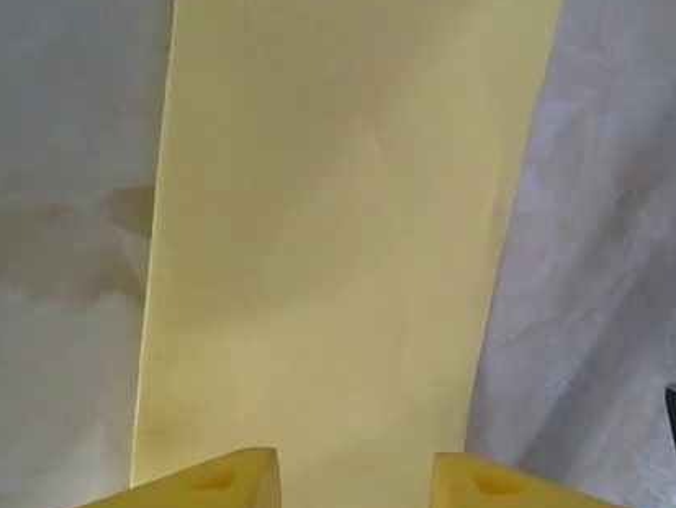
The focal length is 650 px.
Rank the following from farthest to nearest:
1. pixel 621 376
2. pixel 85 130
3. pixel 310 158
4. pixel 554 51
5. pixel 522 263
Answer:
pixel 621 376 → pixel 522 263 → pixel 554 51 → pixel 310 158 → pixel 85 130

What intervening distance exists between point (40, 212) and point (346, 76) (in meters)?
0.05

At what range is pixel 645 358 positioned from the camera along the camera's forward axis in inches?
11.01

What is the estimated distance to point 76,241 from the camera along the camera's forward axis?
0.09 meters

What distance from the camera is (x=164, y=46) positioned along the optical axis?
0.09 metres

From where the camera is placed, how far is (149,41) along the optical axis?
0.08m

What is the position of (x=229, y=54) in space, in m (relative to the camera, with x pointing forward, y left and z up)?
(0.092, 0.015, 0.029)

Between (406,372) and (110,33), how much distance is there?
99mm

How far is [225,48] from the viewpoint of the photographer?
0.09m

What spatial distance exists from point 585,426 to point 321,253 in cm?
17.9

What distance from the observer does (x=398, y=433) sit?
15.5 cm

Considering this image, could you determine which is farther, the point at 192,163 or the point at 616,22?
the point at 616,22

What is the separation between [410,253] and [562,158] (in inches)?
2.43

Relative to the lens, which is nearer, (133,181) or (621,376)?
(133,181)

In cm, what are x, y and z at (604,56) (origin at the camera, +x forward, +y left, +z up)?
(17.0, -7.2, 5.3)

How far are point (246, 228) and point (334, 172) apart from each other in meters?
0.02

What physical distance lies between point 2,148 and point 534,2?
11.3cm

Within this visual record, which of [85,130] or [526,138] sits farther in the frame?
[526,138]

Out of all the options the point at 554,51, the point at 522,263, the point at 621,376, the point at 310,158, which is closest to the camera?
the point at 310,158

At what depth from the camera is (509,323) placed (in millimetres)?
179

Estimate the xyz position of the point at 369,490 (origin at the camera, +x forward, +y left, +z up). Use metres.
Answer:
(0.154, -0.007, -0.056)

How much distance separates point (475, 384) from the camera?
17.5cm

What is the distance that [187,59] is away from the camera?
0.09 meters
